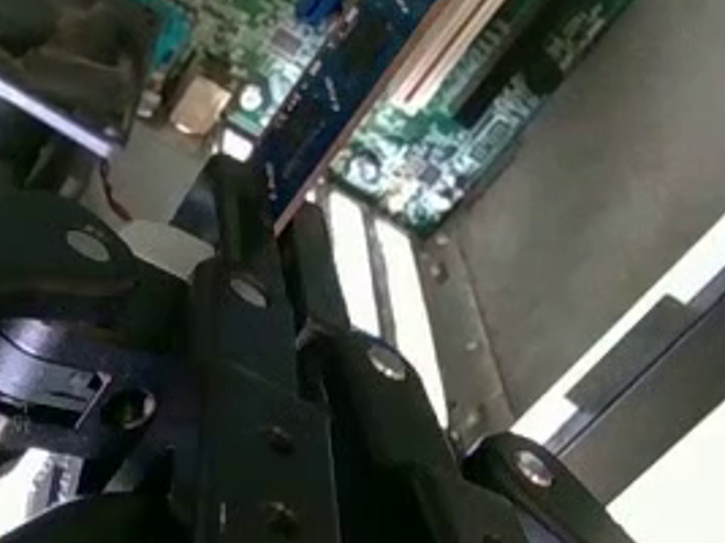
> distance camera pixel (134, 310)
0.115m.
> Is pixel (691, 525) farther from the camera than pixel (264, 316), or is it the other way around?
Pixel (691, 525).
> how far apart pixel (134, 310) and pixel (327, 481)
0.035m.
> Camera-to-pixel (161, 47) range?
0.333m.
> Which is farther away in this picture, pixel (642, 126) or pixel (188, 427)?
Pixel (642, 126).
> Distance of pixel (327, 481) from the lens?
0.091m.
